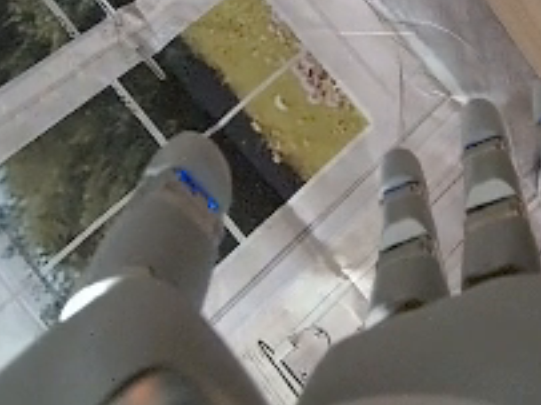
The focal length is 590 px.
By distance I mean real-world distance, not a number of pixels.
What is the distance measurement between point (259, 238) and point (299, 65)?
127 millimetres

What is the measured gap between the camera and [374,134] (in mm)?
457

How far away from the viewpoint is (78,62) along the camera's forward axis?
47.6 cm

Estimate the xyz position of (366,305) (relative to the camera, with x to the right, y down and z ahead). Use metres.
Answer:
(0.074, 0.069, 0.447)

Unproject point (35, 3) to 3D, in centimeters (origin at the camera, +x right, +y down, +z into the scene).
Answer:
(-16.9, -14.0, 48.7)

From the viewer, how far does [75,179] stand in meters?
0.46

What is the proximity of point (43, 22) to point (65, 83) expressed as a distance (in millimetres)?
49

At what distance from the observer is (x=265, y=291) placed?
44.7 cm

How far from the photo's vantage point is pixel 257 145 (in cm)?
46.0

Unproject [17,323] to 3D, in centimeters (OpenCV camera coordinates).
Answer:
(-15.8, 7.0, 45.1)

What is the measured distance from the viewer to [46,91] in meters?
0.47

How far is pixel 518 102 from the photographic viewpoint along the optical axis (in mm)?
458

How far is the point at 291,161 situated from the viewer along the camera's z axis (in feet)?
1.50

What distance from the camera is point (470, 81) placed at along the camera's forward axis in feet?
1.50
